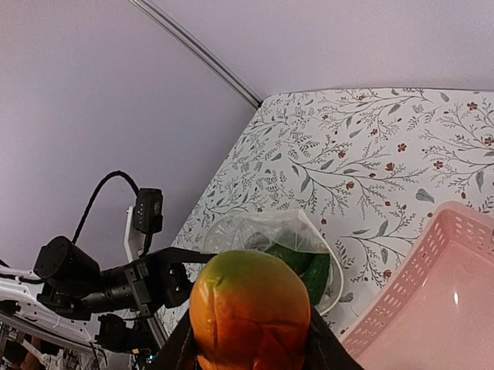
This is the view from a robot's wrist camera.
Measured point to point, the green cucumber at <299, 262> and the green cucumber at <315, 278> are 3 cm apart.
